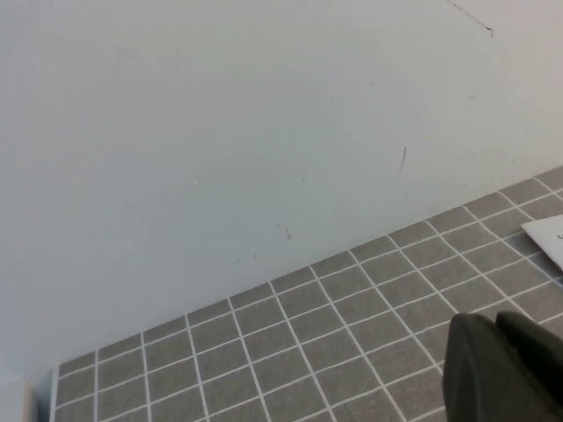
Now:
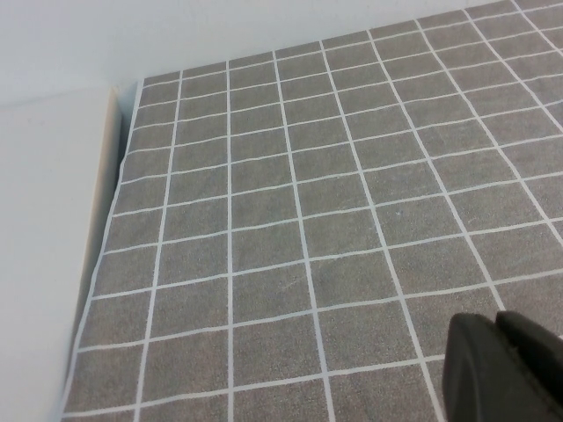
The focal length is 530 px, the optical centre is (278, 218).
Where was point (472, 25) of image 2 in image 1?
[360, 270]
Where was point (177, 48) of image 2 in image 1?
[90, 333]
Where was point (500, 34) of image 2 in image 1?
[386, 279]
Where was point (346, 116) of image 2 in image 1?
[263, 396]
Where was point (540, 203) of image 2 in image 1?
out of view
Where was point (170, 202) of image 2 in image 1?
out of view
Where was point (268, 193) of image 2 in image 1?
out of view
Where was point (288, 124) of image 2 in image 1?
[209, 414]
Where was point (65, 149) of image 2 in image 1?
out of view
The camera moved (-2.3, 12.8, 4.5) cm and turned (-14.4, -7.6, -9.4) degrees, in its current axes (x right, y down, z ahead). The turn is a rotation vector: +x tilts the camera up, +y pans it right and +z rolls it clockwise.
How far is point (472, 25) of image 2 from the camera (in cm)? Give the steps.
Same point in image 1: (360, 270)
Lens distortion: small
Without the rotation = (360, 270) rotated by (14.4, 7.6, 9.4) degrees = (436, 155)
Disparity in y = 155 - 25 = 130 px
Pixels from centre = 155 - 218 = -63 px
Depth = (focal length * move down - pixels from centre * move ahead) / disparity = (530 * 12.8 - (-63) * 4.5) / 130 = (6784 - (-283.5)) / 130 = 7067.5 / 130 = 54.4 cm
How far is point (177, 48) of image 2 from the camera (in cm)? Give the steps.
Same point in image 1: (90, 333)
Lens distortion: small
Without the rotation = (90, 333) rotated by (14.4, 7.6, 9.4) degrees = (164, 172)
Disparity in y = 172 - 48 = 124 px
Pixels from centre = 172 - 218 = -46 px
Depth = (focal length * move down - pixels from centre * move ahead) / disparity = (530 * 12.8 - (-46) * 4.5) / 124 = (6784 - (-207)) / 124 = 6991 / 124 = 56.4 cm
